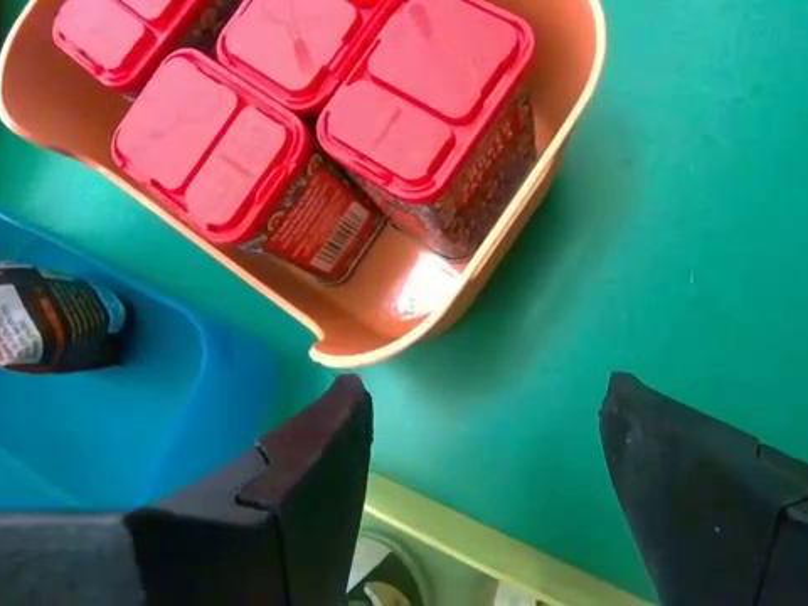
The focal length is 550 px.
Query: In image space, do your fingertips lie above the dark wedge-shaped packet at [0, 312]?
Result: no
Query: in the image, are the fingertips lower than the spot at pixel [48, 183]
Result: yes
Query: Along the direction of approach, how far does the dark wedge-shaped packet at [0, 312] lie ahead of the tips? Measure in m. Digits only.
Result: 0.108
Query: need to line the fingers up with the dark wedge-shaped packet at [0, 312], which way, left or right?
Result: left
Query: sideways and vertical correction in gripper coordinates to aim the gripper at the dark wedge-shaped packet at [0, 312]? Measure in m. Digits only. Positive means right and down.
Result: -0.186, 0.020
